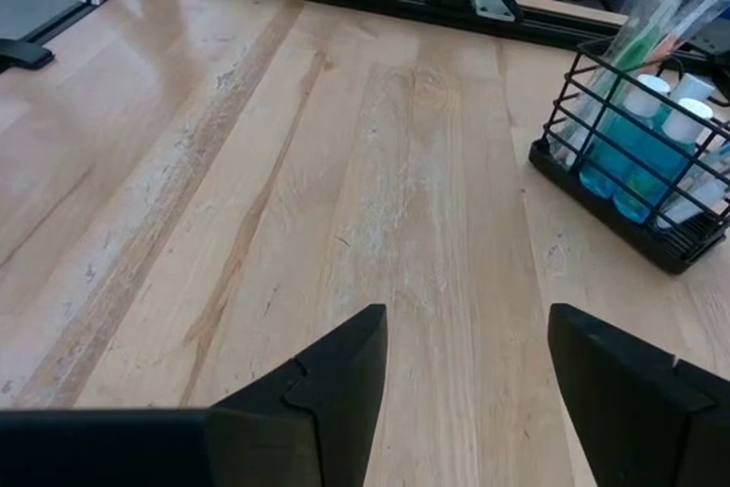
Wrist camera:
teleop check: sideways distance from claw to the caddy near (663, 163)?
right 15.0 cm
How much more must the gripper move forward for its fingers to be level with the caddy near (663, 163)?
about 20.0 cm
